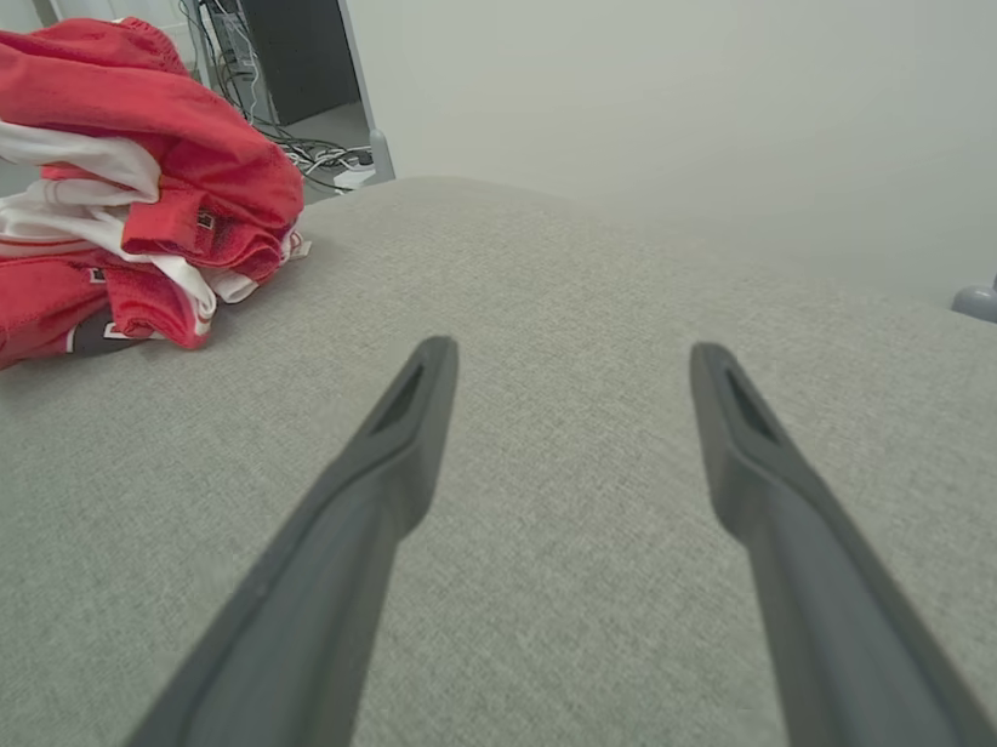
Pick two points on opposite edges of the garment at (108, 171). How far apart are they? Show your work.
True size ≈ 13.1 cm
Edge pixels: (20, 261), (195, 83)
Apparent size = √((195 - 20)² + (261 - 83)²) = 250 px
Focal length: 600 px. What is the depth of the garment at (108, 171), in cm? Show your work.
Depth = focal length × true size / apparent size = 600 × 13.1 / 250 = 31.4 cm
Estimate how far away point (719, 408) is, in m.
0.090
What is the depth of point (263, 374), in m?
0.288
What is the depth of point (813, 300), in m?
0.329
